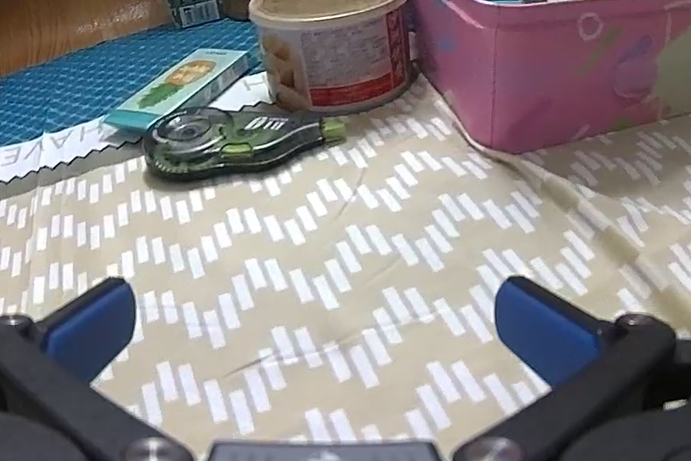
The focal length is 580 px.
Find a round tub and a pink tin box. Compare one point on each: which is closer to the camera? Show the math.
Round tub: pixel (331, 37), depth ≈ 27.5 cm
Pink tin box: pixel (655, 73), depth ≈ 23.9 cm
Depths: 23.9 < 27.5
Closer: pink tin box
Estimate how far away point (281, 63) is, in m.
0.29
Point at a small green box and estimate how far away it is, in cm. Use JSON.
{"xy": [185, 87], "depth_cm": 32.1}
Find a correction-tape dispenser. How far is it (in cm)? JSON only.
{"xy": [231, 139], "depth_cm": 26.5}
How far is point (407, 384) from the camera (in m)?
0.16
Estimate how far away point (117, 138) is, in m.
0.30
